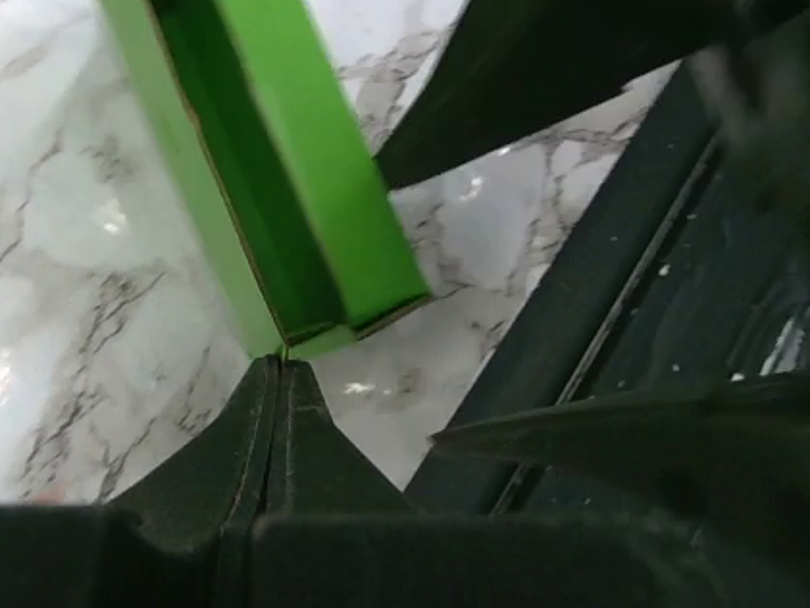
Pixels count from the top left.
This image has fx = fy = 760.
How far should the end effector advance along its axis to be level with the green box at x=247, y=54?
63 millimeters from the fingertips.
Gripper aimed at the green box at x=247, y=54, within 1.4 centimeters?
no
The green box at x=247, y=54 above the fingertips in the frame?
Yes.
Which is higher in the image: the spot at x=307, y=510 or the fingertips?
In the image, the fingertips appear higher than the spot at x=307, y=510.
